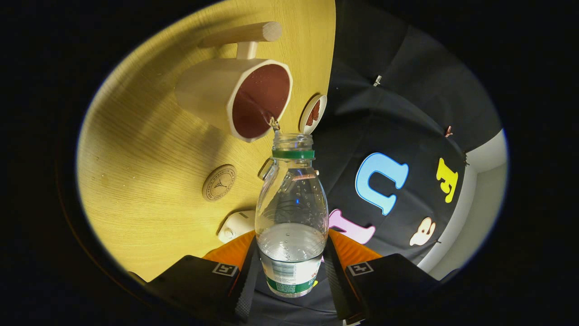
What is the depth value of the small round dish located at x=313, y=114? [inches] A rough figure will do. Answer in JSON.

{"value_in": 22}

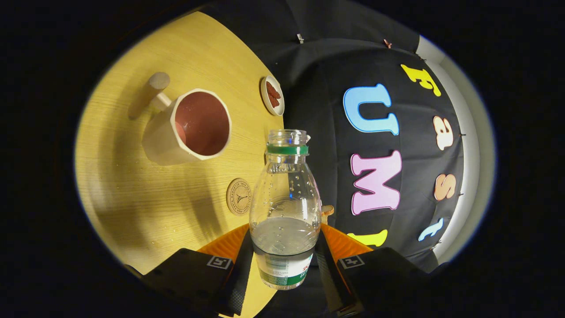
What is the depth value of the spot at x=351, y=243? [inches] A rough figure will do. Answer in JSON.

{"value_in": 4}

